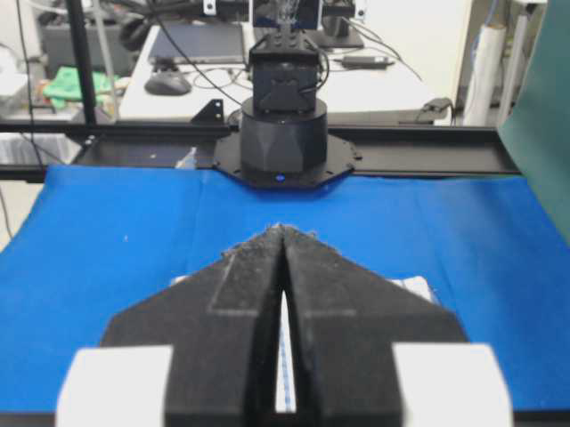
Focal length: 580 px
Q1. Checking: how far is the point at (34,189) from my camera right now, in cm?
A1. about 87.6 centimeters

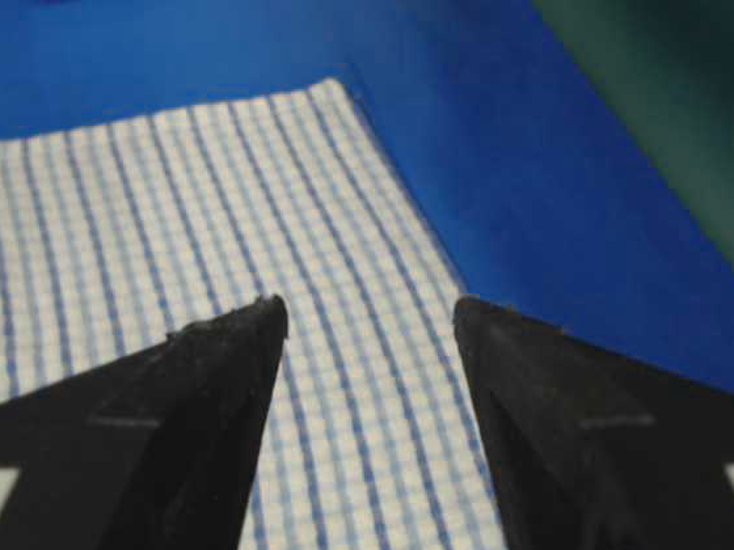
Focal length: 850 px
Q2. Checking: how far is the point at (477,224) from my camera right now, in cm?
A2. about 51.8 centimeters

